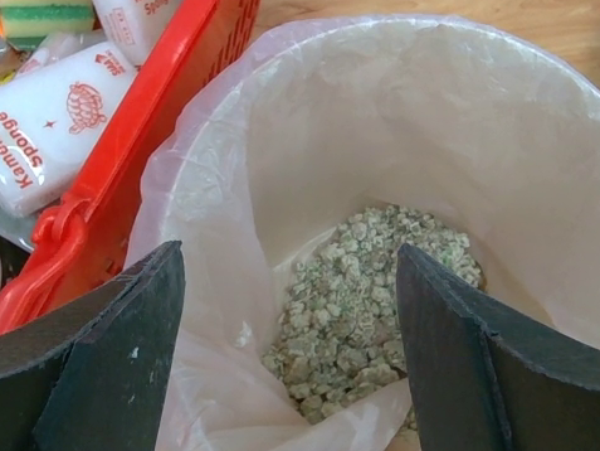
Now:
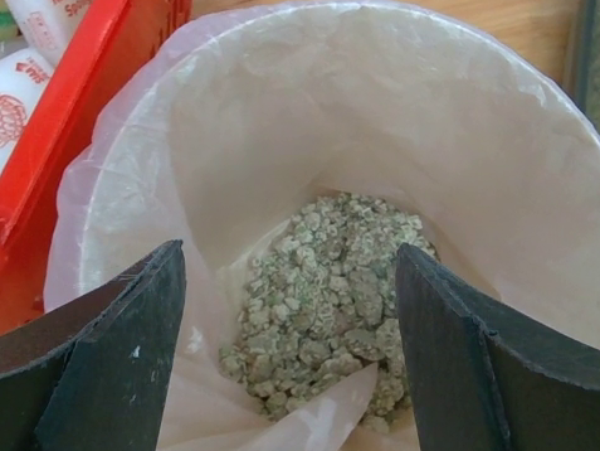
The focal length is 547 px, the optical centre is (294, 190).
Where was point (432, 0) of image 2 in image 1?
[491, 23]
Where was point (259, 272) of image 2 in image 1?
[303, 276]
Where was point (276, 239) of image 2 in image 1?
[321, 246]
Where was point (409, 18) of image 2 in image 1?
[484, 38]
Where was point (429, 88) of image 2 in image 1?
[496, 108]
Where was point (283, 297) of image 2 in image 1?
[325, 303]
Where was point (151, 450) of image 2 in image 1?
on the gripper
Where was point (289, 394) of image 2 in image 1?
[325, 399]
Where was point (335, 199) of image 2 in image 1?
[383, 211]
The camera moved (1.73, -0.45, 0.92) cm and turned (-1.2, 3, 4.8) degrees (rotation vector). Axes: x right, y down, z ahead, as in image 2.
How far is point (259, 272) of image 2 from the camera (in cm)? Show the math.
Same point in image 1: (303, 276)
Lens distortion: small
Without the rotation = (303, 276) rotated by (1.2, -3, -4.8) degrees = (281, 264)
Shift in x = 281 − 259 = 22 px
Pixels from centre = 281 − 294 = -13 px
Depth = (focal length × move right − pixels from centre × move ahead) / shift = (547 × 1.73 − (-13) × 0.92) / 22 = (946.31 − (-11.96)) / 22 = 958.27 / 22 = 43.6 cm
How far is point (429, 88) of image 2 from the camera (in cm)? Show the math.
Same point in image 1: (496, 108)
Lens distortion: small
Without the rotation = (496, 108) rotated by (1.2, -3, -4.8) degrees = (457, 83)
Shift in x = 457 − 429 = 28 px
Pixels from centre = 457 − 294 = 163 px
Depth = (focal length × move right − pixels from centre × move ahead) / shift = (547 × 1.73 − 163 × 0.92) / 28 = (946.31 − 149.96) / 28 = 796.35 / 28 = 28.4 cm
